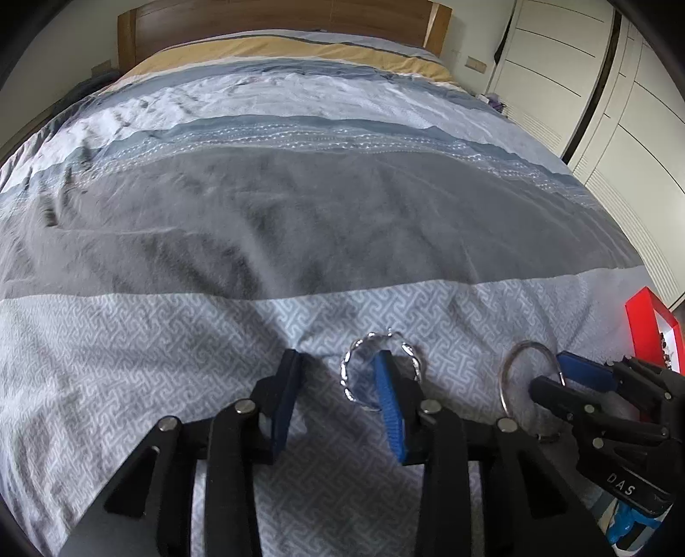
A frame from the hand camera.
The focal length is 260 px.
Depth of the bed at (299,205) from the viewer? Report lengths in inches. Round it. 6
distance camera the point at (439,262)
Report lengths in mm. 143
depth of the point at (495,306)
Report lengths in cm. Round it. 13
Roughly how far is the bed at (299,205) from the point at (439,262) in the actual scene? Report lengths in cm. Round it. 9
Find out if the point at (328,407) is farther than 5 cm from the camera yes
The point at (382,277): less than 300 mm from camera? yes
